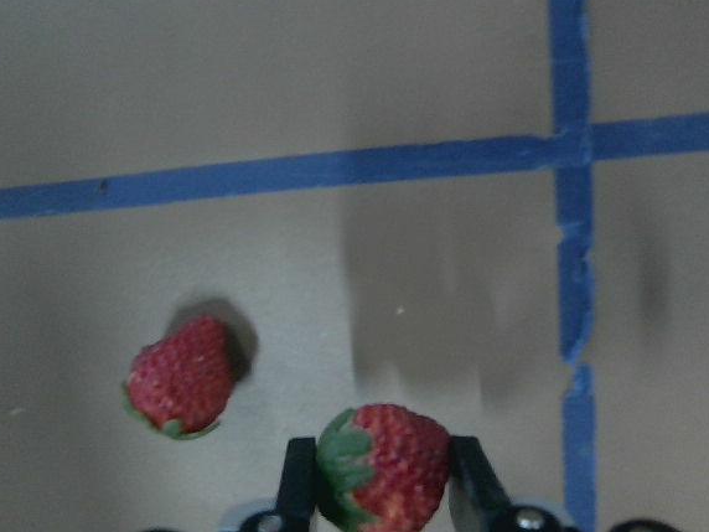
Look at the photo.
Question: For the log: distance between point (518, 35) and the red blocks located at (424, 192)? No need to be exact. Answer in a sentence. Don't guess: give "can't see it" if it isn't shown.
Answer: can't see it

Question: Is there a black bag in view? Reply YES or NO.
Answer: NO

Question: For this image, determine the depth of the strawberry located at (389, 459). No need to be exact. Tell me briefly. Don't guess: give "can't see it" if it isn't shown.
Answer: Roughly 131 millimeters.

